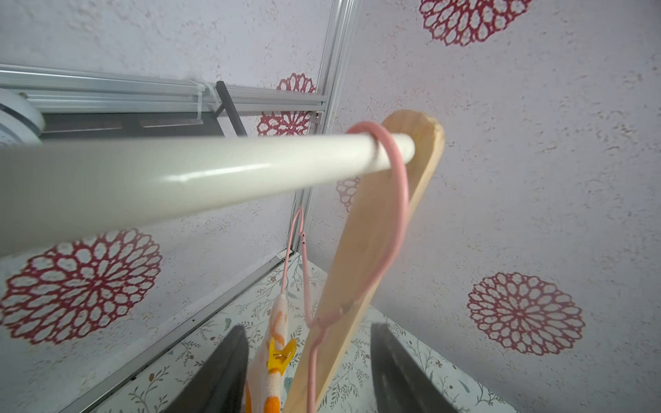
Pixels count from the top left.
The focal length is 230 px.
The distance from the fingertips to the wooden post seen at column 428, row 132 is 90 mm.
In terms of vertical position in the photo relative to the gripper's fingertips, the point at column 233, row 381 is further down.
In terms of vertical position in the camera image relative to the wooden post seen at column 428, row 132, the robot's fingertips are further down.
